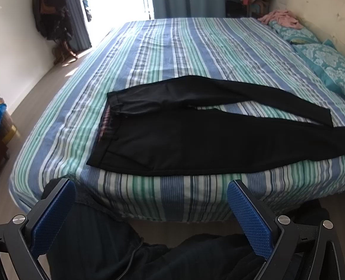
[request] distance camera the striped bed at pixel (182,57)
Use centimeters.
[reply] around 90.5 cm
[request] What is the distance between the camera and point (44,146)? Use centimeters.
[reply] around 48.5 cm
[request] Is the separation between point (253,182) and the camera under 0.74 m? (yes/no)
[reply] yes
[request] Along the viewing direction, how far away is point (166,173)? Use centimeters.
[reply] around 40.2 cm
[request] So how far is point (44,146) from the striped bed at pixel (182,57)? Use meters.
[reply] around 0.781 m
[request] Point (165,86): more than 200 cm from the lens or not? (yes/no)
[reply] no
